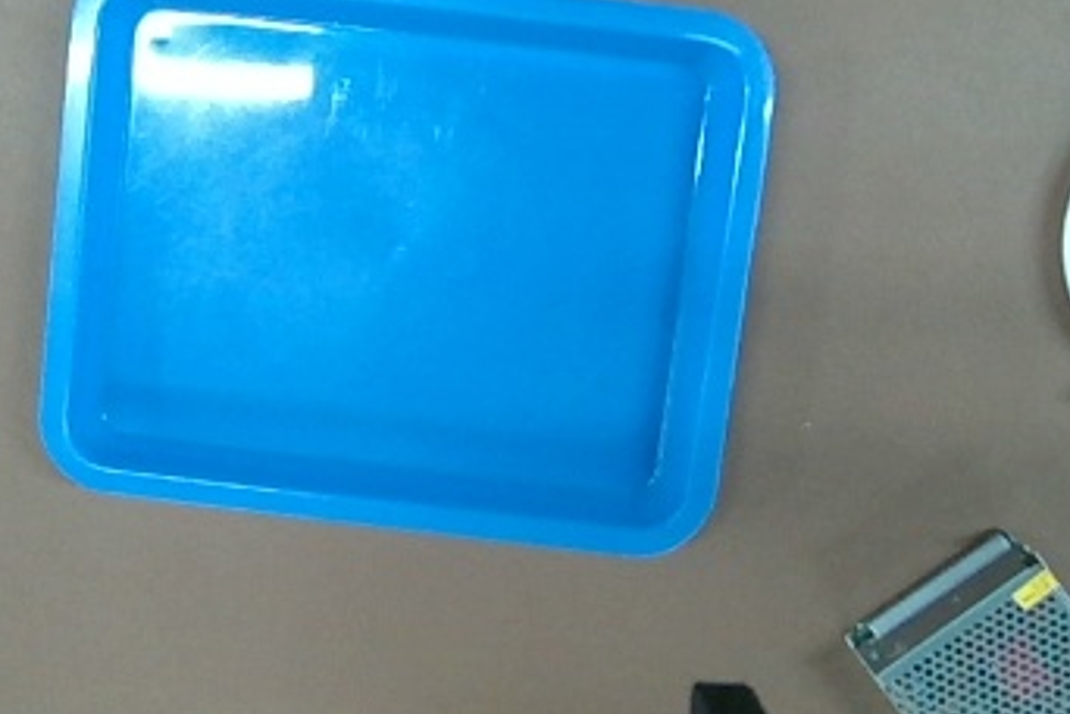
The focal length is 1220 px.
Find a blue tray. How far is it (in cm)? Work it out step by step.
Position in the image: (402, 261)
Edge pixels: (56, 211), (746, 292)
Size in pixels = √((746 - 56)² + (292 - 211)²) = 695 px
Actual size ≈ 33.4 cm
Depth = focal length · actual size / size in pixels = 1220 · 33.4 / 695 = 58.6 cm
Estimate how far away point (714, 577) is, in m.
0.626
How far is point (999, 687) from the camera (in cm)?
59.5
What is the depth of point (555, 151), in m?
0.603
